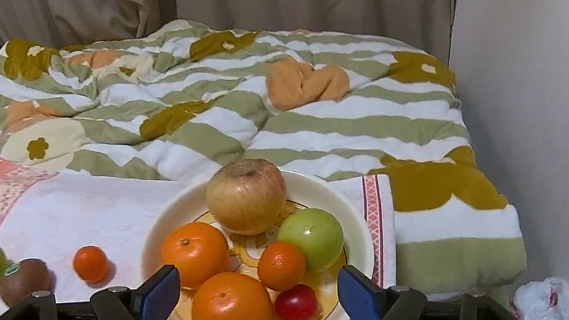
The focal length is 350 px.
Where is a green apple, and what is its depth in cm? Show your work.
Position in the image: (311, 239)
Edges: (291, 214), (337, 259)
Size in pixels = sqrt((337 - 291)^2 + (259 - 214)^2) = 64 px
Physical size ≈ 5.3 cm
Distance from the camera = focal length * physical size / size in pixels = 350 * 5.3 / 64 = 29.0 cm
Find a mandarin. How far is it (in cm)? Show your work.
Position in the image: (282, 266)
Edges: (270, 288), (293, 245)
Size in pixels = sqrt((293 - 270)^2 + (288 - 245)^2) = 49 px
Physical size ≈ 3.6 cm
Distance from the camera = focal length * physical size / size in pixels = 350 * 3.6 / 49 = 25.7 cm
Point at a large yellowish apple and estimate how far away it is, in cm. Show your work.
Position in the image: (247, 196)
Edges: (206, 197), (287, 197)
Size in pixels = 287 - 206 = 81 px
Physical size ≈ 7.2 cm
Distance from the camera = focal length * physical size / size in pixels = 350 * 7.2 / 81 = 31.1 cm
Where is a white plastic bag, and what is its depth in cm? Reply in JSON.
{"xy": [543, 313], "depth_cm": 45.6}
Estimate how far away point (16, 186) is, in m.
0.447
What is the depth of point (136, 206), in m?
0.391
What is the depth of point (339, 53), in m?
1.036
